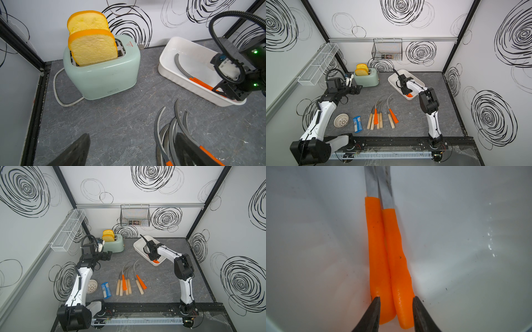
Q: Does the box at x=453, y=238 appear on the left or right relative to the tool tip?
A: Right
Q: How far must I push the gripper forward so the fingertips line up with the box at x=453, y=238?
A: 6.8 cm
